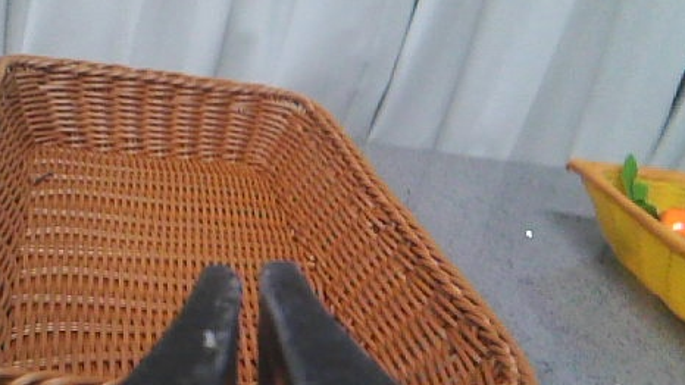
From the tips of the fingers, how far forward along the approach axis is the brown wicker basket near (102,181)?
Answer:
Counting only the direction the gripper points, the brown wicker basket near (102,181) is ahead of the jaw tips by 33.8 centimetres.
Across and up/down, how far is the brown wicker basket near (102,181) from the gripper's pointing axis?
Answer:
The alignment correction needed for the brown wicker basket near (102,181) in the gripper frame is 9.0 centimetres left and 11.7 centimetres down.
